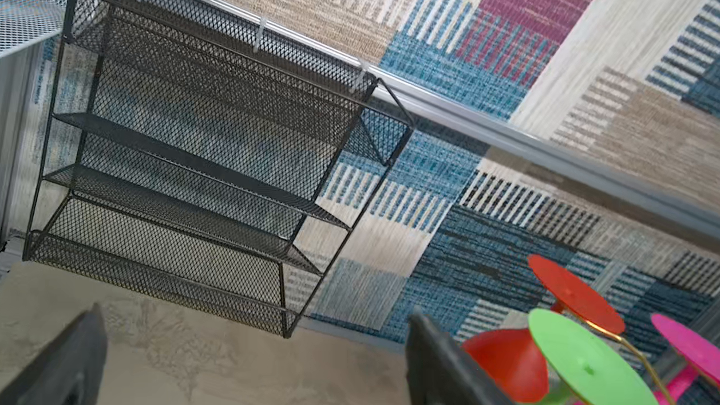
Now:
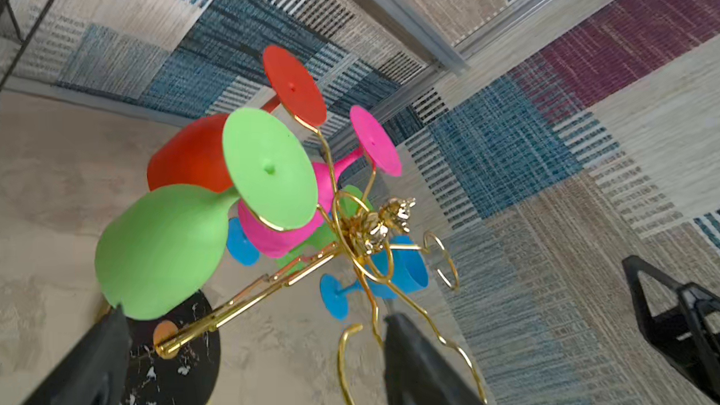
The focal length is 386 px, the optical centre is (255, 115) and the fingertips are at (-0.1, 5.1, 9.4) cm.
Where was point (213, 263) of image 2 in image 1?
out of view
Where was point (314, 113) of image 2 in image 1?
[609, 321]
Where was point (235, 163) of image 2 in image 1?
[557, 361]
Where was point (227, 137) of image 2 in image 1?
[538, 335]
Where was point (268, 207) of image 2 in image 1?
out of view
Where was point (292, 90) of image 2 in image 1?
[572, 296]
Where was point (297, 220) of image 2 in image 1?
out of view
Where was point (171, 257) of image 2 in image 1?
out of view
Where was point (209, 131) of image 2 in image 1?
[489, 347]
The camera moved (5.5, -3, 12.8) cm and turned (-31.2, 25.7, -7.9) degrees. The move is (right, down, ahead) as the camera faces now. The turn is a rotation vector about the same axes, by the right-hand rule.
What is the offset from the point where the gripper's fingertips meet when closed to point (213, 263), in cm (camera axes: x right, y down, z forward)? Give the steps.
Match in image 1: out of view, so can't triangulate
Estimated depth ≈ 27.4 cm
Right of the camera ≈ -3.0 cm
Down from the camera ≈ 9.9 cm
Offset = (right, down, depth) - fingertips = (-3.0, 9.9, 27.4) - (-0.1, 5.1, 9.4) = (-2.9, 4.8, 18.0) cm
Would closing now pinch that exact spot? no
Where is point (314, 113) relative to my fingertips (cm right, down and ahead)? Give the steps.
Match in image 1: (609, 321)
Lens distortion: small, but non-square pixels can throw off triangulation
Estimated depth ≈ 31.7 cm
Right of the camera = (x - centre x) × depth / focal length = (314 - 255) × 31.7 / 386 = 4.8 cm
Down from the camera = (y - centre y) × depth / focal length = (113 - 115) × 31.7 / 386 = -0.2 cm
Offset = (right, down, depth) - fingertips = (4.8, -0.2, 31.7) - (-0.1, 5.1, 9.4) = (4.9, -5.3, 22.3) cm
Would closing now pinch that exact spot? no
